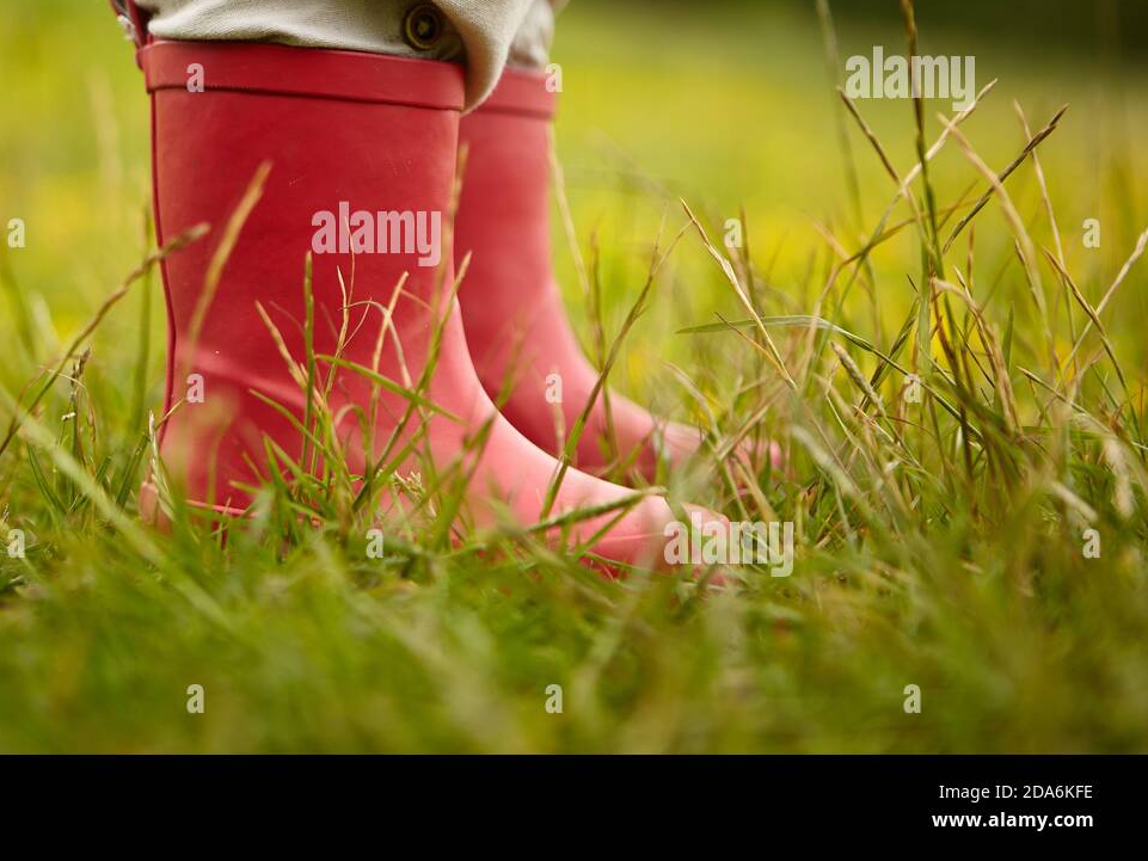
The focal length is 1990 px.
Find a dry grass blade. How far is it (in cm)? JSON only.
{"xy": [742, 296], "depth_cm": 61.7}
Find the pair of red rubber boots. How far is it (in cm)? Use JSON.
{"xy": [378, 299], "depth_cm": 63.8}
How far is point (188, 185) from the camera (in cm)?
63.9
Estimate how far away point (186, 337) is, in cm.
65.4
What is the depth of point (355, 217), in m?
0.633
